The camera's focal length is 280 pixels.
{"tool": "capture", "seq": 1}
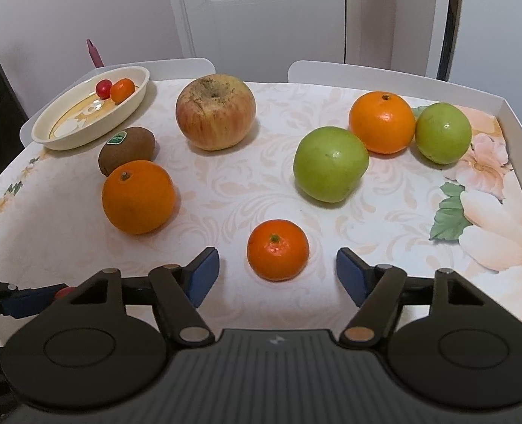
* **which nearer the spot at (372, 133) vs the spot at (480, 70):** spot at (372, 133)
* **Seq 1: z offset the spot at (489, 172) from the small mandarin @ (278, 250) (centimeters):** 6
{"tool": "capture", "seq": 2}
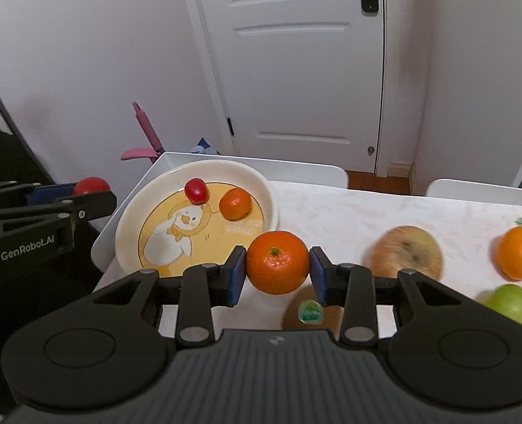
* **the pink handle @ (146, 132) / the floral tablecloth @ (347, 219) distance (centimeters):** 42
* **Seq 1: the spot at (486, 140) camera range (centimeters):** 22
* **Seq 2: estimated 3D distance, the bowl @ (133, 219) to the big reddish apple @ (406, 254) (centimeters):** 32
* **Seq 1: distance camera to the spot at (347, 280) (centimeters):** 13
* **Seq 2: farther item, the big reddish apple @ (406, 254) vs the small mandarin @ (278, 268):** big reddish apple
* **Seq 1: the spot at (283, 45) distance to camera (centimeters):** 107
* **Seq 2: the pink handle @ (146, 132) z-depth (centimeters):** 52
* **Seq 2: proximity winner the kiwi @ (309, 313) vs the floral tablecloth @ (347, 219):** kiwi
